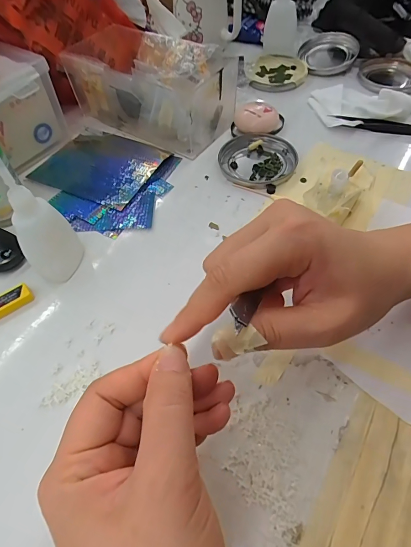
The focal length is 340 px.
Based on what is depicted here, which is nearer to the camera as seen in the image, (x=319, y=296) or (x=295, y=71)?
(x=319, y=296)

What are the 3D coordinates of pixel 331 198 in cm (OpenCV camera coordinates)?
(10.3, -6.1, 28.0)

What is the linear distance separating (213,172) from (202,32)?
0.841 ft

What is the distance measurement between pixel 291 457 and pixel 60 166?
35.1 cm

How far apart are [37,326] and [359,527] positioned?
9.57 inches

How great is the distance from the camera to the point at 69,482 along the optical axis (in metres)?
0.134

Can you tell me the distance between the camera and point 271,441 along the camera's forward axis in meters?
0.208

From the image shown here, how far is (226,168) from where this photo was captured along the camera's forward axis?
355 millimetres

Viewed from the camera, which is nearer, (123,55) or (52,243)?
(52,243)

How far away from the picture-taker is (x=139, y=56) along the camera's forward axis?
0.401m

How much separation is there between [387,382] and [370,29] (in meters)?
0.442

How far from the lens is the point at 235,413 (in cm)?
22.0

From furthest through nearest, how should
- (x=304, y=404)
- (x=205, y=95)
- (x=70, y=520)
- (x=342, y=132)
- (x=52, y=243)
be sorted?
(x=342, y=132)
(x=205, y=95)
(x=52, y=243)
(x=304, y=404)
(x=70, y=520)

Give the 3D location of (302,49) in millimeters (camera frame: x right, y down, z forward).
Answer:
(137, -318, 486)

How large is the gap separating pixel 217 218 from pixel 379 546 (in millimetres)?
251

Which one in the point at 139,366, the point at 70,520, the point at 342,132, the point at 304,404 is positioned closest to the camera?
the point at 70,520

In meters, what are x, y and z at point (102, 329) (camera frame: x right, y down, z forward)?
(-0.078, 0.042, 0.258)

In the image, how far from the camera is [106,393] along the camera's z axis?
6.12 inches

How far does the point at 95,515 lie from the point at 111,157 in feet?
1.115

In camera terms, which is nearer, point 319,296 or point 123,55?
point 319,296

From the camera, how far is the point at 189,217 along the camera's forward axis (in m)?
0.322

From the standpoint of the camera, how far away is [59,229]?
262 mm

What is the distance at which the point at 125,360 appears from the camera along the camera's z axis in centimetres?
24.3
